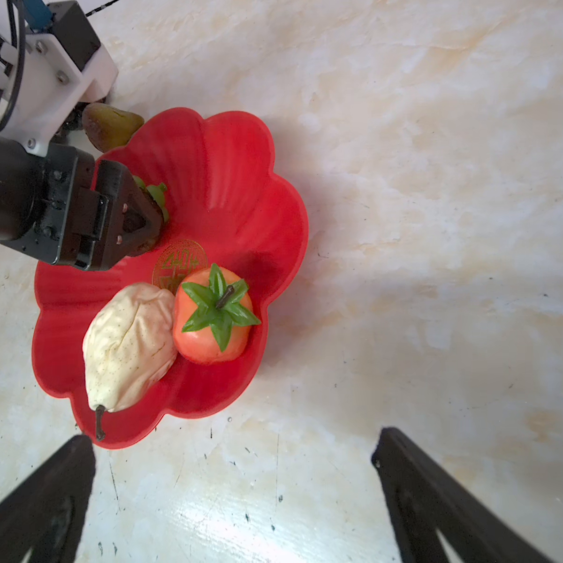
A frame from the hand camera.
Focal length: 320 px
To center on the cream pear located at (x=128, y=346), the arm must translate left.
Only counting the approach direction, the cream pear located at (x=128, y=346) is forward of the fingertip plane by one hundred three millimetres.
